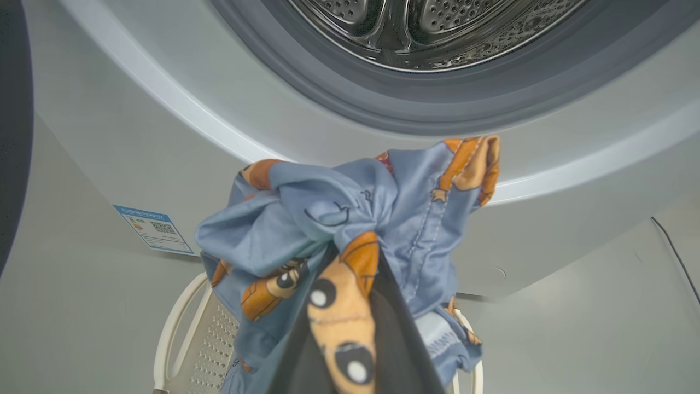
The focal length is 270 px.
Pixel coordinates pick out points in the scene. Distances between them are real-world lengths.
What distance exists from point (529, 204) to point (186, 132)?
31.4cm

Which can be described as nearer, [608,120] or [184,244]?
[608,120]

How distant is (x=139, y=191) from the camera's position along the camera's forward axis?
25.4 cm

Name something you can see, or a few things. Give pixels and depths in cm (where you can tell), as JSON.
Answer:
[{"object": "perforated steel drum", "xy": [426, 22]}, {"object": "grey gasket", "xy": [438, 103], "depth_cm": 21.4}, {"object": "blue sticker", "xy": [153, 228]}]

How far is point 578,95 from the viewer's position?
192mm

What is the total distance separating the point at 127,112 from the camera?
182mm

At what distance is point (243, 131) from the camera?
21.3 centimetres

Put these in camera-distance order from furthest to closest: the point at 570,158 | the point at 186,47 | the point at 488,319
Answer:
1. the point at 488,319
2. the point at 570,158
3. the point at 186,47

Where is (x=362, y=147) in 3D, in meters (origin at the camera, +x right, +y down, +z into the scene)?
(0.011, -0.054, 0.232)

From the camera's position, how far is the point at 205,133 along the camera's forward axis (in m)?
0.197

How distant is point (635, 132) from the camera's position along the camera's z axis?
0.213m

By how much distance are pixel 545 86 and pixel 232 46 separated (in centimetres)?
23.1

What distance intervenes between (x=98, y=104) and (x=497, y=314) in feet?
2.183

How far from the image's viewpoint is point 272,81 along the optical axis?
18.3 centimetres

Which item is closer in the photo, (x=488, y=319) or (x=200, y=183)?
(x=200, y=183)

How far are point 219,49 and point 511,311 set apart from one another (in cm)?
65.8

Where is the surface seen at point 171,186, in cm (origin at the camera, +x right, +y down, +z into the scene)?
(-16.7, -2.1, 24.6)

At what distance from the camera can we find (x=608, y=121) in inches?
8.28
